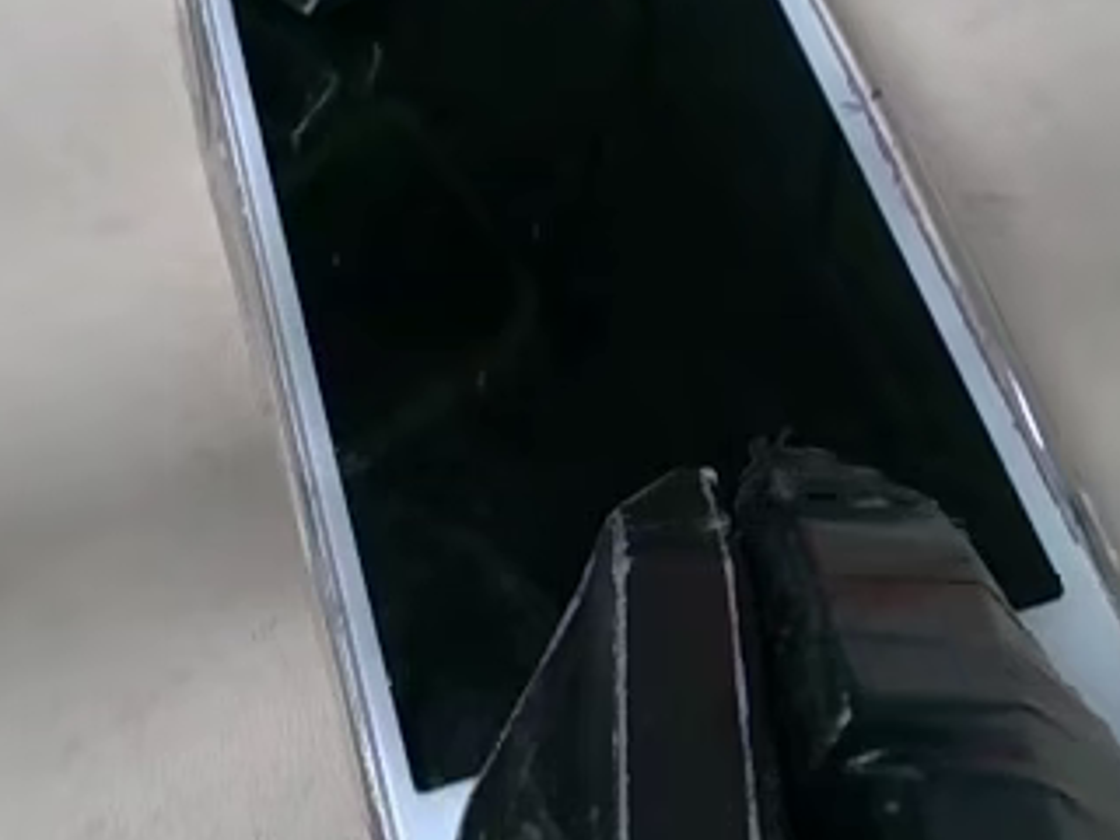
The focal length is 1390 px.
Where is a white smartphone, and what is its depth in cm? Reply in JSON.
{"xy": [579, 215], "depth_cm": 11.7}
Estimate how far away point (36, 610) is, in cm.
10.8
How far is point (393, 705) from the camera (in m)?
0.102
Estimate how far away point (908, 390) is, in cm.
11.0
